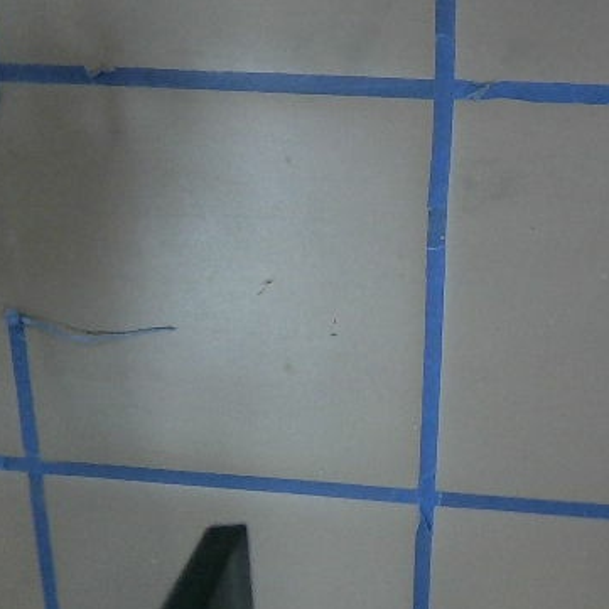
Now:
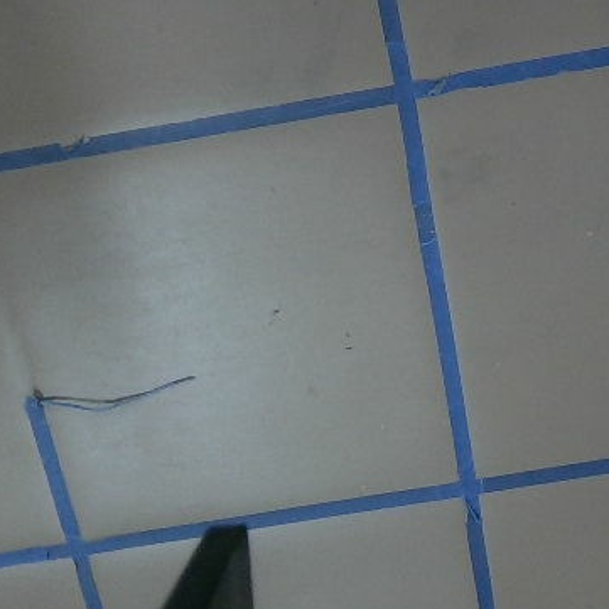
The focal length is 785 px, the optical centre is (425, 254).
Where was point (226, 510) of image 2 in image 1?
[183, 463]
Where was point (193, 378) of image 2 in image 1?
[173, 329]
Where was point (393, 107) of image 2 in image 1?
[429, 102]
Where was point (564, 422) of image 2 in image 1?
[536, 457]
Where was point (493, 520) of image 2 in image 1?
[444, 534]
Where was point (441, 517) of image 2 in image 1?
[392, 519]
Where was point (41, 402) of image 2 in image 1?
[22, 318]
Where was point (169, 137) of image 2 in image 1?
[195, 84]
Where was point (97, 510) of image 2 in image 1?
[58, 434]
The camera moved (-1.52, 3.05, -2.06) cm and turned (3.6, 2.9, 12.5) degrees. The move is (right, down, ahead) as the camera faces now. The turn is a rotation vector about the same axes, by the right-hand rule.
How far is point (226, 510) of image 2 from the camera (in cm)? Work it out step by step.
Same point in image 1: (183, 463)
Lens distortion: small
Without the rotation = (183, 463) rotated by (-3.6, -2.9, -12.5) degrees = (192, 574)
Shift in y = 574 − 510 = 64 px
Pixels from centre = 574 − 254 = 320 px
Depth = (focal length × move down − pixels from centre × move ahead) ÷ shift = (785 × 3.05 − 320 × (-2.06)) ÷ 64 = (2394.25 − (-659.2)) ÷ 64 = 3053.45 ÷ 64 = 47.7 cm
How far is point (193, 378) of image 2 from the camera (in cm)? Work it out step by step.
Same point in image 1: (173, 329)
Lens distortion: small
Without the rotation = (173, 329) rotated by (-3.6, -2.9, -12.5) degrees = (154, 439)
Shift in y = 439 − 378 = 61 px
Pixels from centre = 439 − 254 = 185 px
Depth = (focal length × move down − pixels from centre × move ahead) ÷ shift = (785 × 3.05 − 185 × (-2.06)) ÷ 61 = (2394.25 − (-381.1)) ÷ 61 = 2775.35 ÷ 61 = 45.5 cm
